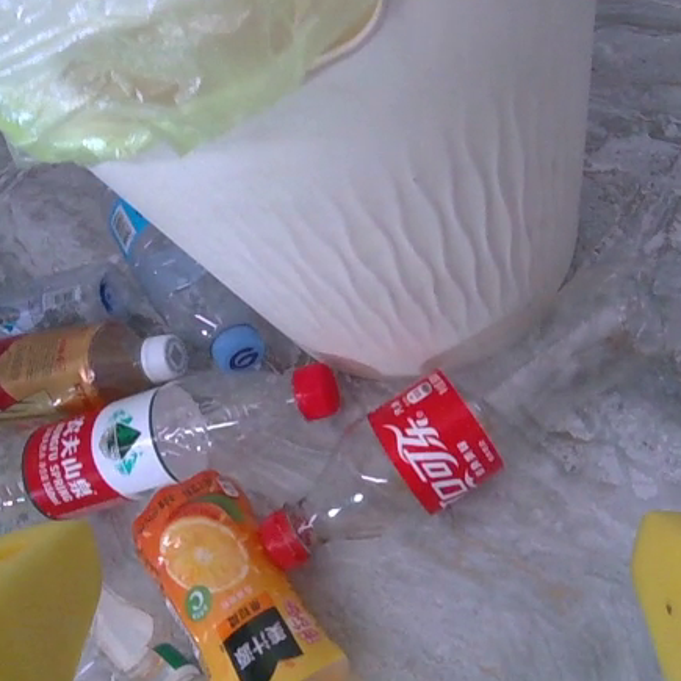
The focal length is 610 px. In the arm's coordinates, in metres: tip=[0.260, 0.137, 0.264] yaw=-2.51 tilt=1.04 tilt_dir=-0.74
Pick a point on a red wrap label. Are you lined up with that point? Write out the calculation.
Red wrap label: pixel (431, 435)
Going straight down, the gripper lands at: (532, 646)
Error right in the image: about -0.027 m
Error up in the image: about 0.088 m
Image right, in the arm's axes = (cos(yaw), sin(yaw)) = (cos(-2.51), sin(-2.51)) = (-0.807, -0.590)
Image up, in the arm's axes = (-sin(yaw), cos(yaw)) = (0.590, -0.807)
Move = error right * image right + error up * image up = -0.027 * (-0.807, -0.590) + 0.088 * (0.590, -0.807) = (0.074, -0.055) m
Goal = tip + move = (0.260, 0.137) + (0.074, -0.055) = (0.334, 0.082) m
Length of the move = sqrt(0.074^2 + (-0.055)^2) = 0.092 m
Lined up (within 0.02 m)? 0.092 >= 0.02, so no
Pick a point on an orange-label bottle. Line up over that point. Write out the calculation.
Orange-label bottle: pixel (257, 636)
Going straight down, the gripper lands at: (532, 646)
Error right in the image: about -0.116 m
Error up in the image: about 0.006 m
Image right, in the arm's axes = (cos(yaw), sin(yaw)) = (cos(-2.51), sin(-2.51)) = (-0.807, -0.590)
Image up, in the arm's axes = (-sin(yaw), cos(yaw)) = (0.590, -0.807)
Move = error right * image right + error up * image up = -0.116 * (-0.807, -0.590) + 0.006 * (0.590, -0.807) = (0.097, 0.064) m
Goal = tip + move = (0.260, 0.137) + (0.097, 0.064) = (0.357, 0.201) m
Length of the move = sqrt(0.097^2 + 0.064^2) = 0.116 m
Lined up before the move (within 0.02 m)? 0.116 >= 0.02, so no
